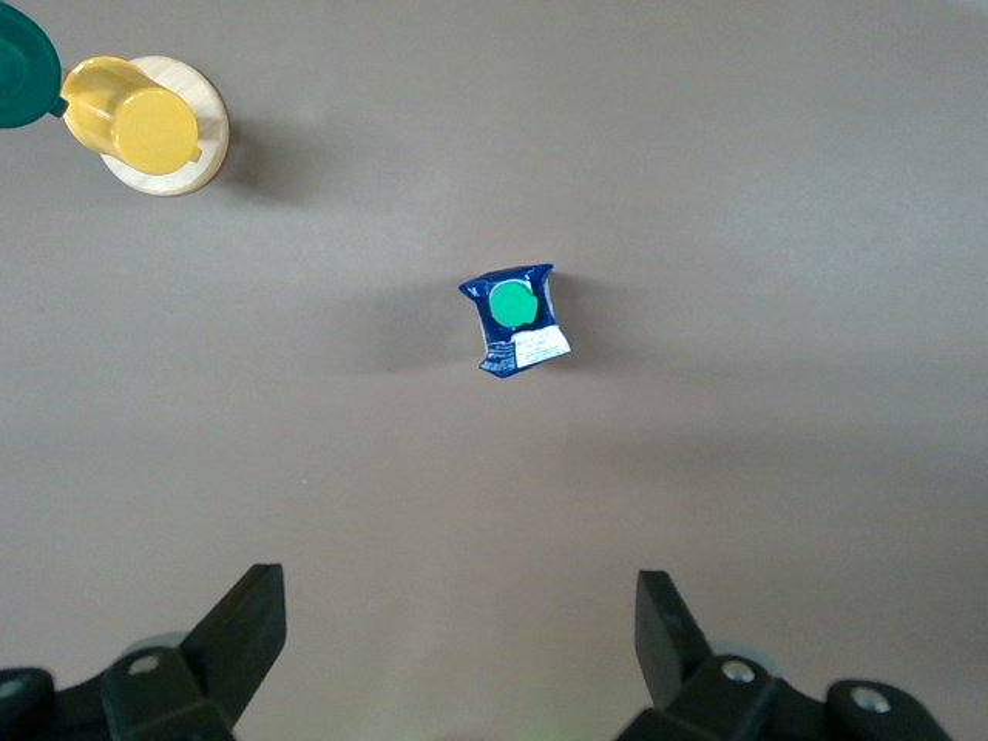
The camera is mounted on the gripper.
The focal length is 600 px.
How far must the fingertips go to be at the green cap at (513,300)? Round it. About 27 cm.
